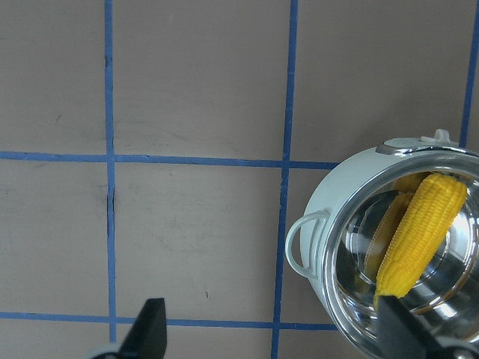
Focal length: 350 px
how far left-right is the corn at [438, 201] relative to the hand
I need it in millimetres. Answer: 209 millimetres to the right
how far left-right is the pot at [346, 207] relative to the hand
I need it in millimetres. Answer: 93 millimetres to the right
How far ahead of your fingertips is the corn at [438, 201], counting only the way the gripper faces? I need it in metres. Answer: around 0.231 metres
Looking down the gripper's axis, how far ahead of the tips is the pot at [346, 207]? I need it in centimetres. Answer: around 18.7 centimetres
